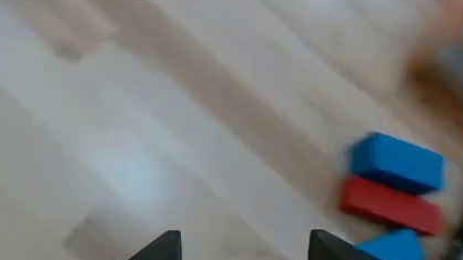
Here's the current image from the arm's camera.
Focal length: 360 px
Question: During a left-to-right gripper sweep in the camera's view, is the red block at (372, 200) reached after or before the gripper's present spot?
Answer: after

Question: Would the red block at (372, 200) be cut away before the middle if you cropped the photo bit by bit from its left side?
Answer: no

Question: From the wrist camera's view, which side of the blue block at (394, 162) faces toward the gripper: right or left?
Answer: left

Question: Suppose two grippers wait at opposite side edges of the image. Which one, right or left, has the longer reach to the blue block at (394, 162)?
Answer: left

